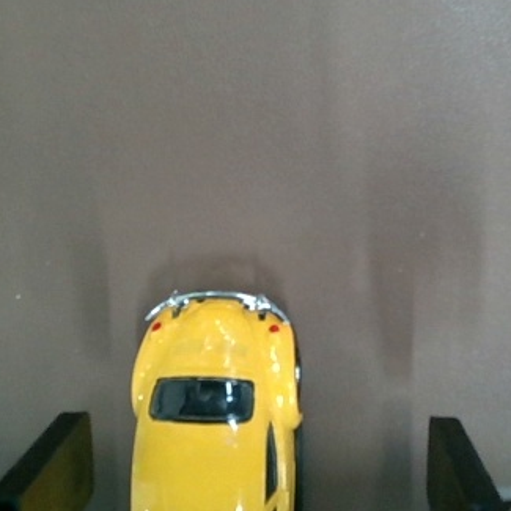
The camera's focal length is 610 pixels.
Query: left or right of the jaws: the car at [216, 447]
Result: It's left for the car at [216, 447].
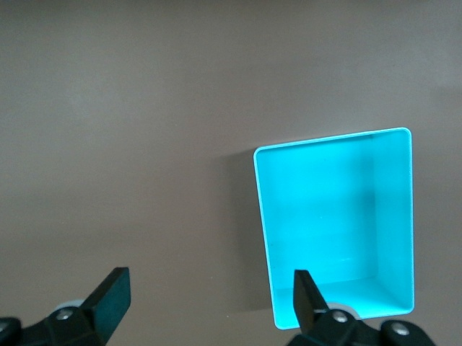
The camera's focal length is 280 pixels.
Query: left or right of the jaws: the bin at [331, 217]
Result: It's right for the bin at [331, 217].
